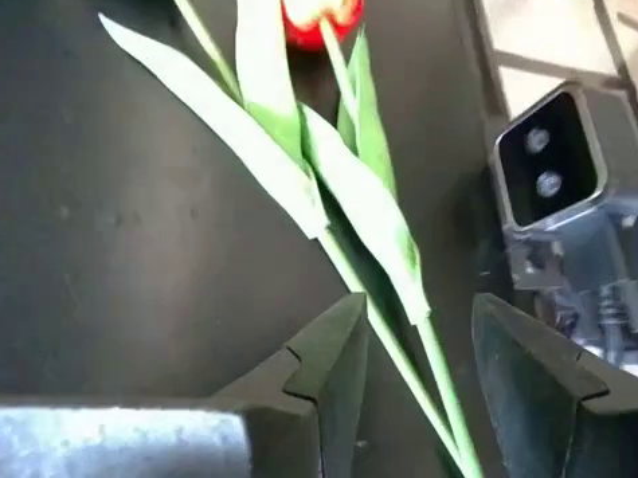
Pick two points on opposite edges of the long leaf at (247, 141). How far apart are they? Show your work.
Real span: about 8.5 cm
Endpoints: (143, 36), (327, 222)
Span in pixels = sqrt((327 - 143)^2 + (222 - 36)^2) = 262 px
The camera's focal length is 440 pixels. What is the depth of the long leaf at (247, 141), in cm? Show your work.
Depth = focal length * real span / span in pixels = 440 * 8.5 / 262 = 14.3 cm
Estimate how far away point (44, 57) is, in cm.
13.0
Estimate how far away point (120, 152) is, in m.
0.13
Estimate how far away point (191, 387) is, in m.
0.12
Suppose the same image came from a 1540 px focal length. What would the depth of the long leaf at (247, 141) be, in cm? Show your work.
Depth = focal length * real span / span in pixels = 1540 * 8.5 / 262 = 50.0 cm
